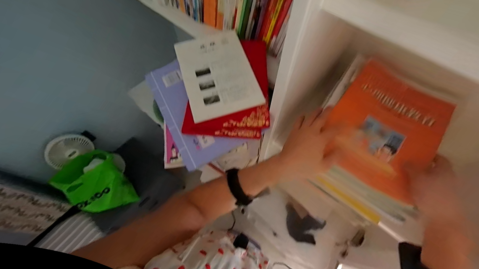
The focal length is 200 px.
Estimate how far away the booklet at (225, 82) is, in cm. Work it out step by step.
Edge pixels: (208, 35), (230, 114)
Actual span ≈ 17.6 cm
Span in the image = √((230 - 208)² + (114 - 35)²) = 82 px
Depth = focal length × actual span / span in the image = 200 × 17.6 / 82 = 42.9 cm
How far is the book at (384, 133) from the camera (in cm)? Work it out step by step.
Edge pixels: (337, 103), (434, 158)
Actual span ≈ 21.4 cm
Span in the image = √((434 - 337)² + (158 - 103)²) = 112 px
Depth = focal length × actual span / span in the image = 200 × 21.4 / 112 = 38.2 cm
